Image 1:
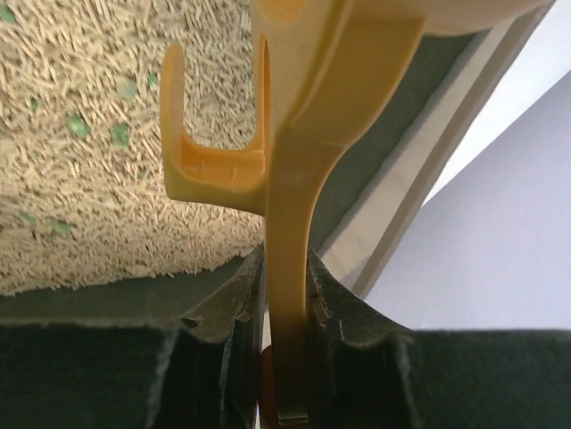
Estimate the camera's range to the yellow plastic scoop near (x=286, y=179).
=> 0.075 meters.
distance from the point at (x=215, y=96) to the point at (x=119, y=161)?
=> Around 0.048 meters.
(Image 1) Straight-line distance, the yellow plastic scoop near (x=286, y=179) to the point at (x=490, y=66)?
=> About 0.117 meters, straight-line.
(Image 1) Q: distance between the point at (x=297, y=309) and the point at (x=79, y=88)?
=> Straight line: 0.107 meters.
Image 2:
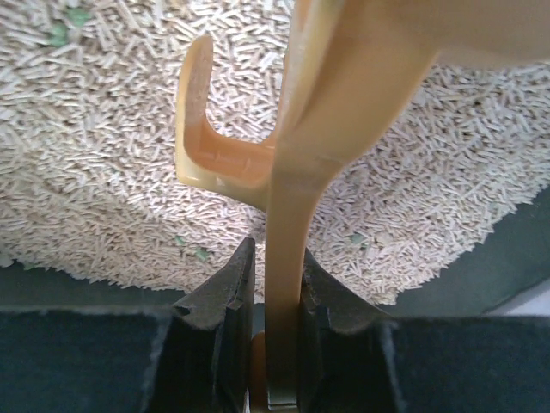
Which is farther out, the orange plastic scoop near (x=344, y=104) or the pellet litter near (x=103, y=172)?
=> The pellet litter, I'd say.
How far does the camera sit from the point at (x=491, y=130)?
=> The camera is 0.131 meters from the point at (x=491, y=130).
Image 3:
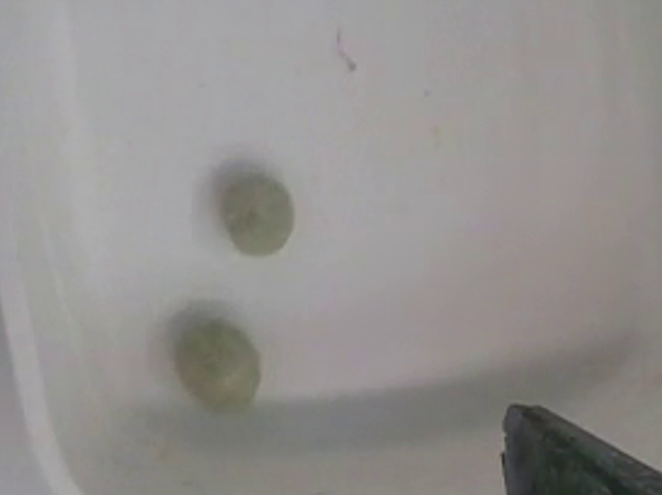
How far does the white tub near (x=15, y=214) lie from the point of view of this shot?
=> Close to 0.292 meters.
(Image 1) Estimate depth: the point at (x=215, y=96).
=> Estimated at 0.149 meters.
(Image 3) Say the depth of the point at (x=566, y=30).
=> That's 0.407 meters.
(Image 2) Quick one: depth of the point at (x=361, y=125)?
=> 0.068 meters, roughly.
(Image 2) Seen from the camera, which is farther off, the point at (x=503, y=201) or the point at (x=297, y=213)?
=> I think the point at (x=503, y=201).
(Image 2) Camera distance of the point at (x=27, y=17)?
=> 0.088 meters from the camera.
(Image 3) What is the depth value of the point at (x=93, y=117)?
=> About 0.371 meters from the camera.
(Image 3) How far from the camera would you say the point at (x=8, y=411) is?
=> I'd estimate 0.361 meters.
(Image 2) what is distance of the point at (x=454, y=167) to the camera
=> About 0.140 meters from the camera.
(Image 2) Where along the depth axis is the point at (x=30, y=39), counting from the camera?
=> 0.091 meters or so.
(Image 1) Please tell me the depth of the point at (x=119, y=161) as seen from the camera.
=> It's roughly 0.143 meters from the lens.
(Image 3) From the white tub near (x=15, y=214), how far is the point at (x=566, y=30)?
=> Around 0.241 meters.
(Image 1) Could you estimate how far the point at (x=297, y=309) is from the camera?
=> About 0.089 meters from the camera.
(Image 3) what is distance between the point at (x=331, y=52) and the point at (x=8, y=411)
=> About 0.194 meters apart.
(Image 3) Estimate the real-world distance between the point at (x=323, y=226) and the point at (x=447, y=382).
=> The distance is about 0.081 meters.
